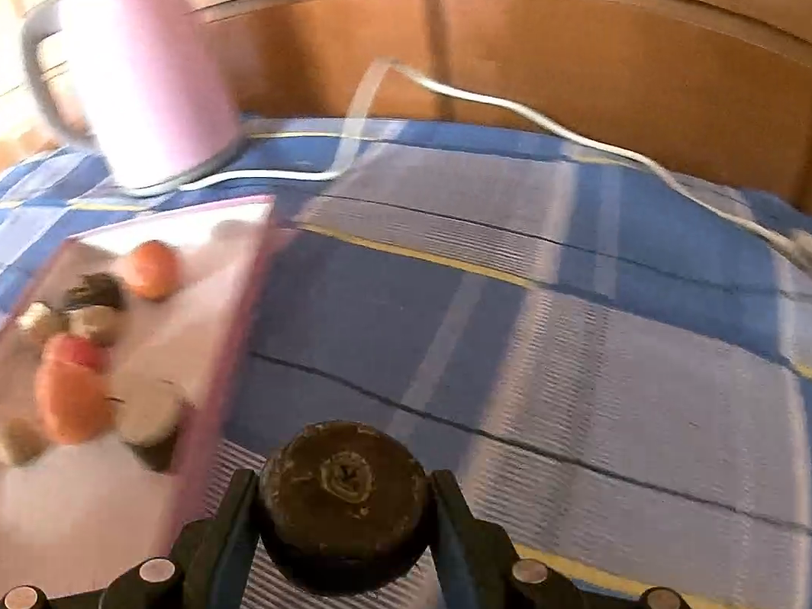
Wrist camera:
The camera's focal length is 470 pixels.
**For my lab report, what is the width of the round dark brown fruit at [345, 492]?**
About 4 cm

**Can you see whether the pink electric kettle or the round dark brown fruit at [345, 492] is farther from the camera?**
The pink electric kettle

